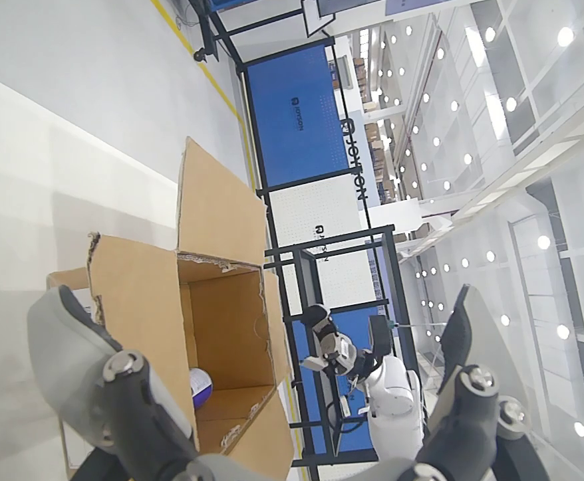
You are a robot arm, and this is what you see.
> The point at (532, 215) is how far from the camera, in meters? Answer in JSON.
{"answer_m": 4.389}
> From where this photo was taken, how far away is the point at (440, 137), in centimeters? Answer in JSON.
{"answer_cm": 554.4}
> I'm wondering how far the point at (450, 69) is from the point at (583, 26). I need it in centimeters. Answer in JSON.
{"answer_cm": 179.8}
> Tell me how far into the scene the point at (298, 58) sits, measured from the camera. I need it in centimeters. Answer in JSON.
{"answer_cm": 374.6}
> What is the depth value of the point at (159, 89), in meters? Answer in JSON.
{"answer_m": 2.032}
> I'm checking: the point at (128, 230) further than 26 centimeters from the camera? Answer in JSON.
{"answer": true}
